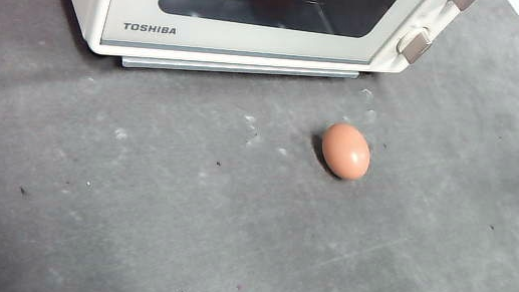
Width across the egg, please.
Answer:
4 cm
